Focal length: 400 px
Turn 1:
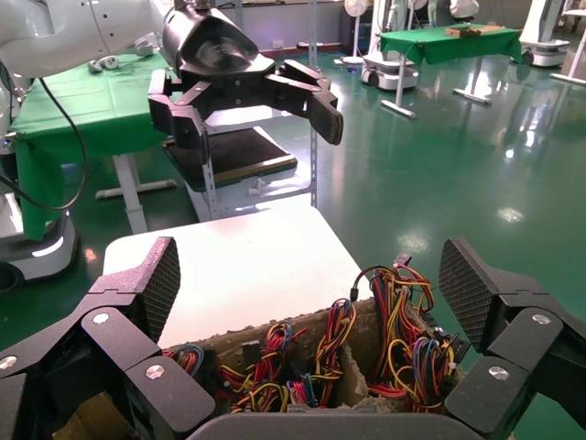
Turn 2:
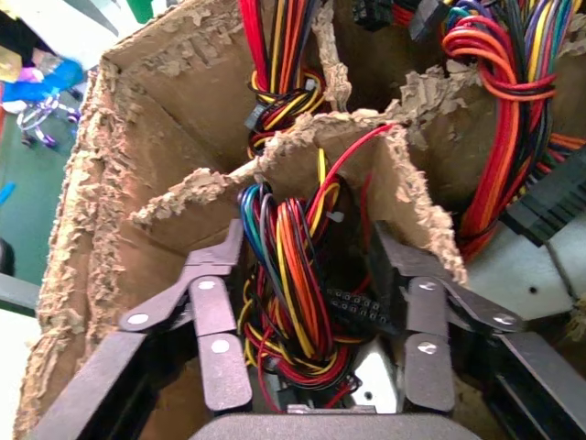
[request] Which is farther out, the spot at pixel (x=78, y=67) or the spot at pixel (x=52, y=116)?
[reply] The spot at pixel (x=52, y=116)
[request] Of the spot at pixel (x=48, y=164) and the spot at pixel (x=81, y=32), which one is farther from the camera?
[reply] The spot at pixel (x=48, y=164)
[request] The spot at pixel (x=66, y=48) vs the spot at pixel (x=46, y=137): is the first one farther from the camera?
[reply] No
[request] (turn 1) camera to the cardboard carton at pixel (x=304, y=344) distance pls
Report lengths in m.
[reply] 0.447 meters
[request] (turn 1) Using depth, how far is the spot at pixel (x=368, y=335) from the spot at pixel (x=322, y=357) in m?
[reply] 0.073 meters
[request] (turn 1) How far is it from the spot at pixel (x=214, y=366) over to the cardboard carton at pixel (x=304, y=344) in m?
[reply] 0.103 meters
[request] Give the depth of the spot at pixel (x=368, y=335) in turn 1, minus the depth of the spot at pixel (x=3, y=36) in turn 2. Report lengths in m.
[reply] -1.306 meters
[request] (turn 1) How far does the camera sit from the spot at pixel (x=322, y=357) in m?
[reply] 0.431 meters
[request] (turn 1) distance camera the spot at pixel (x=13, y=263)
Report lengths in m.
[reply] 1.751 meters
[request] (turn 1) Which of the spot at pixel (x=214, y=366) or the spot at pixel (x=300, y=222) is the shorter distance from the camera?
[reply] The spot at pixel (x=214, y=366)
